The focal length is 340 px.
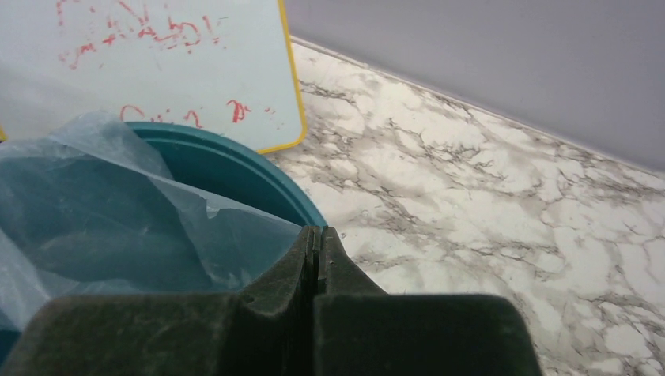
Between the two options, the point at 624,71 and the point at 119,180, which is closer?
the point at 119,180

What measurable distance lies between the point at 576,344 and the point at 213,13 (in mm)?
596

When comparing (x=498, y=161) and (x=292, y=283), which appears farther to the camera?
(x=498, y=161)

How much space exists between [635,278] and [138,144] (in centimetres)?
61.3

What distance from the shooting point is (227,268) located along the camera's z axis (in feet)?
0.70

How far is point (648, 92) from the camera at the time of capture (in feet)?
1.48

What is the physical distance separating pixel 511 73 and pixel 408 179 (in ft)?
0.73

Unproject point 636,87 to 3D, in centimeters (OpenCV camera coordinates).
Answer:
(40.5, -13.5, 45.1)

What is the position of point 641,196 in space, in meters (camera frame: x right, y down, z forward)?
(0.475, 0.013, 0.518)

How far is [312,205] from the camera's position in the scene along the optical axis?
7.36 inches

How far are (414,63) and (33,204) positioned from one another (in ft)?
1.72

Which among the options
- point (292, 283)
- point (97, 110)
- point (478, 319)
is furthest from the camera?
point (97, 110)

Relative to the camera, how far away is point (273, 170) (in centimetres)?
19.5

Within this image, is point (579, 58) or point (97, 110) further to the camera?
point (579, 58)

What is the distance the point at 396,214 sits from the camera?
48.0cm

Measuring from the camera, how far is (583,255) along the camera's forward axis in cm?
47.4

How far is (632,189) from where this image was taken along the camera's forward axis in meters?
0.52

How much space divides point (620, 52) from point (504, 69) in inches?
5.27

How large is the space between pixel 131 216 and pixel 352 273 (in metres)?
0.17

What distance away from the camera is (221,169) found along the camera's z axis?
21.3cm

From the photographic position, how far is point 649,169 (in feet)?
1.80

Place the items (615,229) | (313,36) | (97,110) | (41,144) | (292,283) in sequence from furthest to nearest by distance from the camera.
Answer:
(313,36)
(615,229)
(97,110)
(41,144)
(292,283)

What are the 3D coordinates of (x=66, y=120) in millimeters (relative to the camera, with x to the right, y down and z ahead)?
(-311, -79, 399)
